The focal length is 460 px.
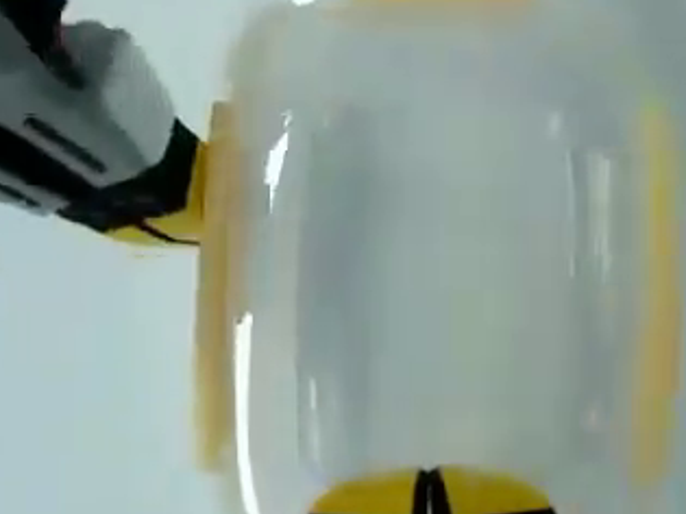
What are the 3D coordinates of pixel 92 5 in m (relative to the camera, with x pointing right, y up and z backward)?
(-0.186, 0.173, -0.256)

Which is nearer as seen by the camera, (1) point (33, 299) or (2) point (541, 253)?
(2) point (541, 253)

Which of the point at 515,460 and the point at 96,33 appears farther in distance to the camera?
the point at 515,460

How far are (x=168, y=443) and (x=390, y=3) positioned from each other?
10.18 inches

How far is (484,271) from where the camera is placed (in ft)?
0.641

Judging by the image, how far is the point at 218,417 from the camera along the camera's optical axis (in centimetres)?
21.7

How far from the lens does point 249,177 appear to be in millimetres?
220

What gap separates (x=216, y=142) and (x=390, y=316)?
123 mm

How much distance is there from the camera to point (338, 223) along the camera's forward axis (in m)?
0.210

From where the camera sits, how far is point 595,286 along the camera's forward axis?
0.185 metres

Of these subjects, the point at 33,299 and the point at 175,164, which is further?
the point at 33,299

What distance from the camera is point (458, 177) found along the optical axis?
7.88 inches

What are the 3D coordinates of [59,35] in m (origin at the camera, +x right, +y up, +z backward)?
(-0.062, 0.045, -0.075)

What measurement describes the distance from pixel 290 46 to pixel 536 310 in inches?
7.00

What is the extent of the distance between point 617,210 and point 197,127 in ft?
0.701

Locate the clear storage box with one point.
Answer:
(443, 277)

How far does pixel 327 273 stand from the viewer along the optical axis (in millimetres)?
210

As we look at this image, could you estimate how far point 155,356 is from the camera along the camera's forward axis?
22.6 cm
